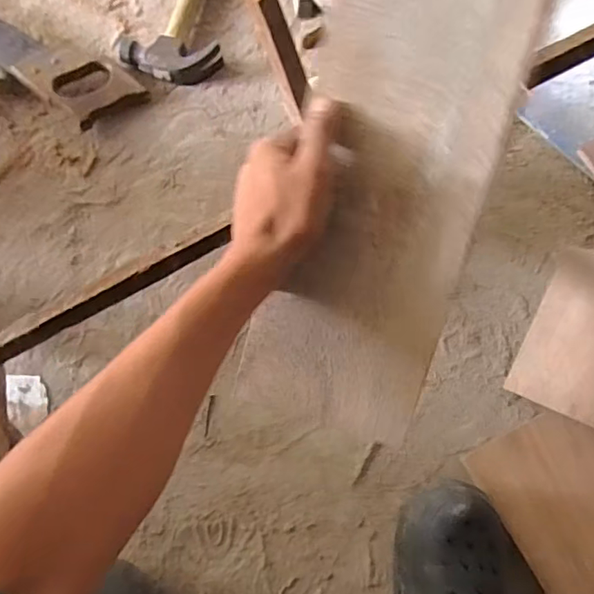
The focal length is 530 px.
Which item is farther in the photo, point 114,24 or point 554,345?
point 114,24

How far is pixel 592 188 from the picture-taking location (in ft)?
2.250

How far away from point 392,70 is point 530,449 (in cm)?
42.5

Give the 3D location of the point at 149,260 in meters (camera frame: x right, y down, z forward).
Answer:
(-0.151, -0.033, 0.553)

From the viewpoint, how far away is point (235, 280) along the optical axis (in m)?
0.337

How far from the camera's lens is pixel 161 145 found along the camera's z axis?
74.0cm

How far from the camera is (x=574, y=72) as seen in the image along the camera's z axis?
2.406ft

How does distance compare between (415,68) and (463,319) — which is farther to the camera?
(463,319)

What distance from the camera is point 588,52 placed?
58.3 cm

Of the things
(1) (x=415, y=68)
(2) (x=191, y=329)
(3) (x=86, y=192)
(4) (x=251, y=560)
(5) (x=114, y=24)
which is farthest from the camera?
(5) (x=114, y=24)

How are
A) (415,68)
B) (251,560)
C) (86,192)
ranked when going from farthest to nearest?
(86,192)
(251,560)
(415,68)

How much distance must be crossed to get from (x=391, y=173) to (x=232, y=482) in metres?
0.391

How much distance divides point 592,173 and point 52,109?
2.283ft

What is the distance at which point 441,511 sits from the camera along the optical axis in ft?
1.656

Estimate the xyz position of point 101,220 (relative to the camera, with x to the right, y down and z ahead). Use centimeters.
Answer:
(-25.3, -9.3, 70.9)

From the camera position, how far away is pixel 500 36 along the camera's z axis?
378 mm

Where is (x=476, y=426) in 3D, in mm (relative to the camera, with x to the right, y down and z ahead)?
(216, 158, 614)

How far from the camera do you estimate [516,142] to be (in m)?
0.710

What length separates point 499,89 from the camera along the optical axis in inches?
14.88

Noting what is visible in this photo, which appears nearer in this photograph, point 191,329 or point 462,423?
point 191,329

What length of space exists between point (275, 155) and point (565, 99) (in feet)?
1.708

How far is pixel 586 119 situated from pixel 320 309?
514 millimetres

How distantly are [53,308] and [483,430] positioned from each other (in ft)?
1.637
